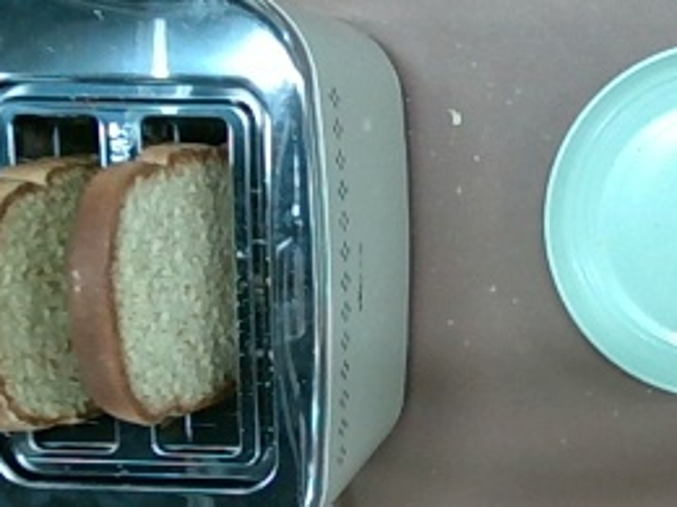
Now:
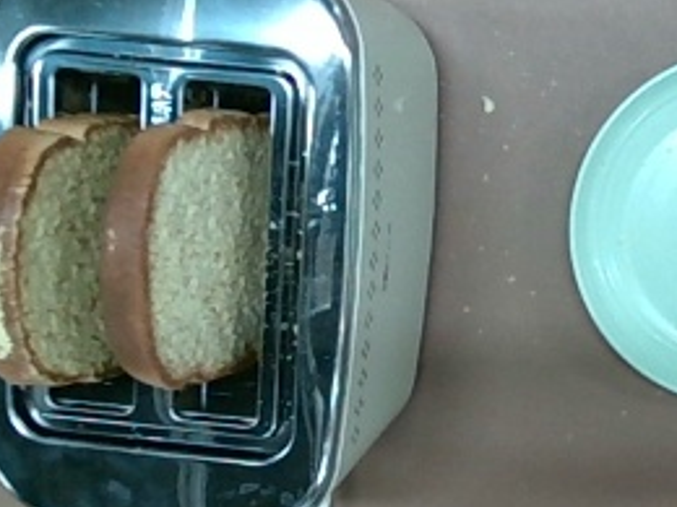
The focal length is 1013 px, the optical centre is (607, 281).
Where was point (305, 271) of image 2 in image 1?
[276, 297]
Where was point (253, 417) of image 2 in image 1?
[237, 446]
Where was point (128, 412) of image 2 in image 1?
[113, 450]
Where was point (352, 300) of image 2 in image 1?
[325, 322]
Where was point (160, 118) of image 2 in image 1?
[120, 156]
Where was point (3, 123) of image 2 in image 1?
out of view
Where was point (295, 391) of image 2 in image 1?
[276, 417]
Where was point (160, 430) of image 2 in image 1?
[145, 465]
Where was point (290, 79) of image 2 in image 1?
[245, 108]
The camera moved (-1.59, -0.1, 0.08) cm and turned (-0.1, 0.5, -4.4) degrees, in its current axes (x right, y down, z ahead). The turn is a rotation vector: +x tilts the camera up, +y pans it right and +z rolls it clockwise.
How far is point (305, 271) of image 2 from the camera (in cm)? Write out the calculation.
Match in image 1: (276, 297)
Lens distortion: small
Corrected for the turn = (276, 297) rotated by (0.1, -0.5, 4.4) degrees = (266, 269)
Parallax in x = 266 - 305 = -39 px
Pixels from centre = 266 - 607 = -341 px
Depth = (focal length * move right - pixels from centre * move ahead) / parallax = (1013 * (-1.59) - (-341) * 0.08) / (-39) = (-1610.67 - (-27.28)) / (-39) = -1583.39 / (-39) = 40.6 cm
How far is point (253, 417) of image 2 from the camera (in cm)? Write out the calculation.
Match in image 1: (237, 446)
Lens distortion: small
Corrected for the turn = (237, 446) rotated by (0.1, -0.5, 4.4) degrees = (215, 415)
Parallax in x = 215 - 253 = -38 px
Pixels from centre = 215 - 607 = -392 px
Depth = (focal length * move right - pixels from centre * move ahead) / parallax = (1013 * (-1.59) - (-392) * 0.08) / (-38) = (-1610.67 - (-31.36)) / (-38) = -1579.31 / (-38) = 41.6 cm
